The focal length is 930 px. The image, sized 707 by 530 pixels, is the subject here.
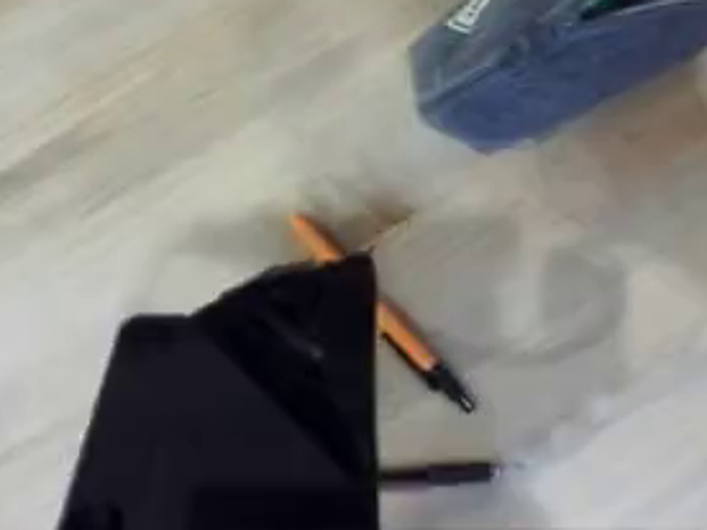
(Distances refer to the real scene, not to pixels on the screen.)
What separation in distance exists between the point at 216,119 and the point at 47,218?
0.108 metres

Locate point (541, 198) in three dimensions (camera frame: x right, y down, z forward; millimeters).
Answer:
(107, -38, 525)

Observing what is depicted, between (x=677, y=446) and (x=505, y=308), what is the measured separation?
12.2 cm

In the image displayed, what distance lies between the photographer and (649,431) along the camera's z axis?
1.709 ft

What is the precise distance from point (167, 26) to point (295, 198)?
0.122m

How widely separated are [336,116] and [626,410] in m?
0.231

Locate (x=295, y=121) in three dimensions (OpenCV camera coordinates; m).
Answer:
(-0.032, -0.081, 0.526)

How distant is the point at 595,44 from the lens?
0.443m

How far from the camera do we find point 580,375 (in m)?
0.522

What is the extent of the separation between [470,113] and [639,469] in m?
0.219

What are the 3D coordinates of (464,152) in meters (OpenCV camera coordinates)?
(0.064, -0.064, 0.526)

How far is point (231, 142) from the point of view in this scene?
525mm

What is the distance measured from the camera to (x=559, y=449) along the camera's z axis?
52.0 centimetres

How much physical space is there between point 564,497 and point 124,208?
0.292 meters

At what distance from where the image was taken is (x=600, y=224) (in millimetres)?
525

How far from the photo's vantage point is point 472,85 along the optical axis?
457 millimetres

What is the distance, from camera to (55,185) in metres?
0.523

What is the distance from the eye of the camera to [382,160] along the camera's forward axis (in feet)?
1.724
